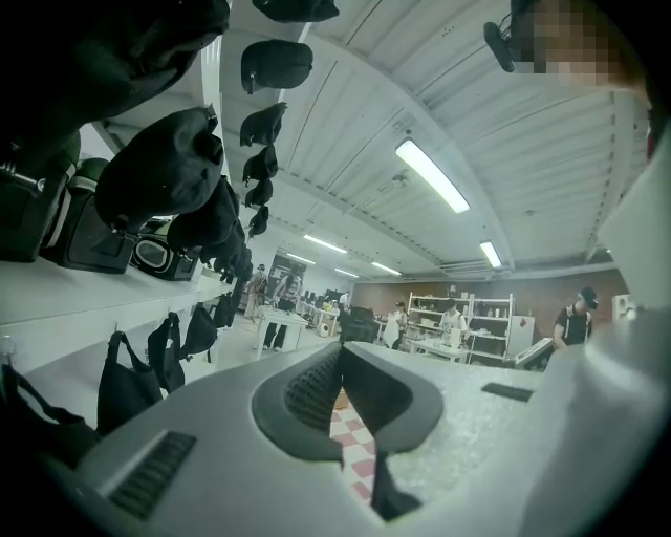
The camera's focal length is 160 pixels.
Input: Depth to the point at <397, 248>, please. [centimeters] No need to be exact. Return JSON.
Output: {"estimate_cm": 393}
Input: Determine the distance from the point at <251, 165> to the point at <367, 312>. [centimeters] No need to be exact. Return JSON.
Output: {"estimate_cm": 190}
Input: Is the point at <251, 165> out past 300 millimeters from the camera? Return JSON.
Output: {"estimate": true}
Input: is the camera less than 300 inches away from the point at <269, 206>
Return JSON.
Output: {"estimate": true}
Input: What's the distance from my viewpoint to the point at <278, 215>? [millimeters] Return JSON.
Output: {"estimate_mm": 3837}
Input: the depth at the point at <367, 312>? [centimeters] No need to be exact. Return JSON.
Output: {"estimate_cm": 197}
